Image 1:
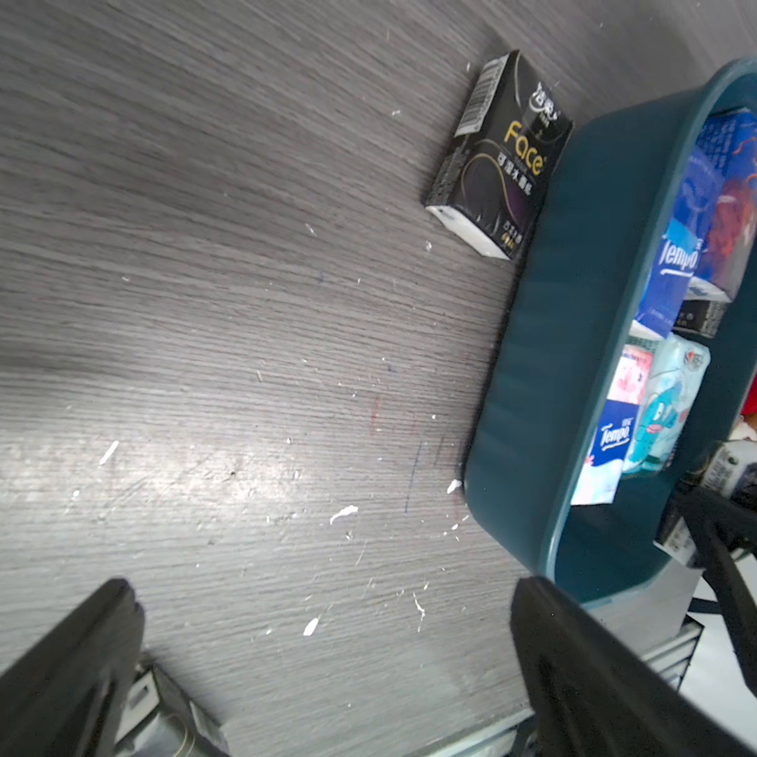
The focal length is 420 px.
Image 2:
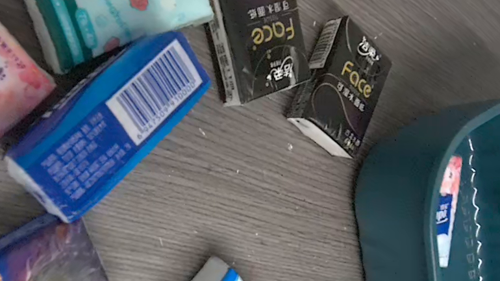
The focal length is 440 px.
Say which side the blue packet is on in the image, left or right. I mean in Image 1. Right
